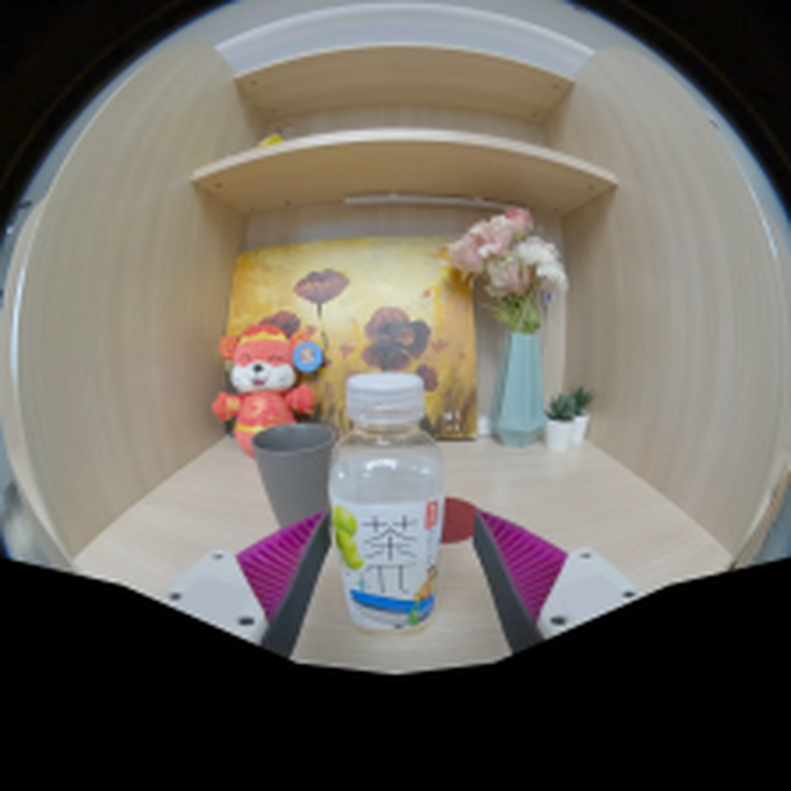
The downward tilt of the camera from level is 12 deg.
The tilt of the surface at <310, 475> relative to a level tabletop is 82 deg.
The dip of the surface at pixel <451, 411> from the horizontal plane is 80 deg.
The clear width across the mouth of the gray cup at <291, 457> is 0.08 meters.
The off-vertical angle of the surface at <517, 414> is 8 deg.
